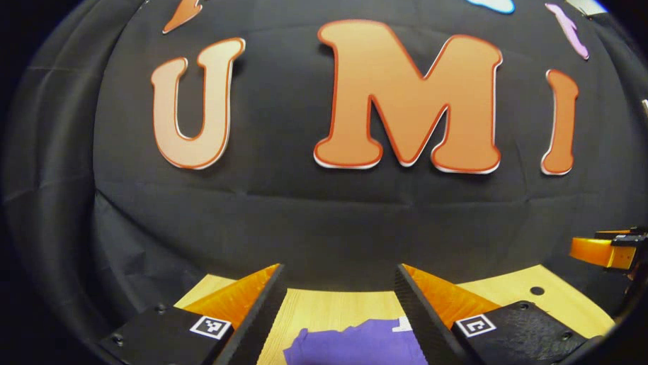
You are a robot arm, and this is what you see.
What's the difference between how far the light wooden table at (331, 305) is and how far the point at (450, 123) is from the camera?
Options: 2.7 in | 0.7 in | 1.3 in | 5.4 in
5.4 in
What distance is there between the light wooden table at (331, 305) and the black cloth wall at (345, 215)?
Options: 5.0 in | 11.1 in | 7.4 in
11.1 in
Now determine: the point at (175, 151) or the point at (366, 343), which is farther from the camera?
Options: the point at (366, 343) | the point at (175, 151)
the point at (175, 151)
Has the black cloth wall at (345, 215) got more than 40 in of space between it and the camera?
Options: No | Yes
No
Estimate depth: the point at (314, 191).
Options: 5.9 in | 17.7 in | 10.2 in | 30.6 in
17.7 in
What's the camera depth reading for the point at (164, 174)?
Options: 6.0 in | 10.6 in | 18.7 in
18.7 in
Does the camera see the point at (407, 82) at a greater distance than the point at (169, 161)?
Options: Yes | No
No
